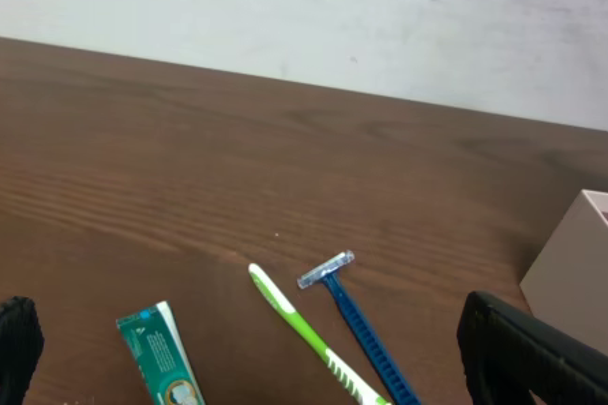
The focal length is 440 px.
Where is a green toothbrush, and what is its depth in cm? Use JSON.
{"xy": [355, 385], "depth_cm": 24.5}
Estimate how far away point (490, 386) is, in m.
0.079
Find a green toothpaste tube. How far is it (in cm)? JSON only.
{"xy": [149, 330], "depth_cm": 26.3}
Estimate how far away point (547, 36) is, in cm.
52.0
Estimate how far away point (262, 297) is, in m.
0.304
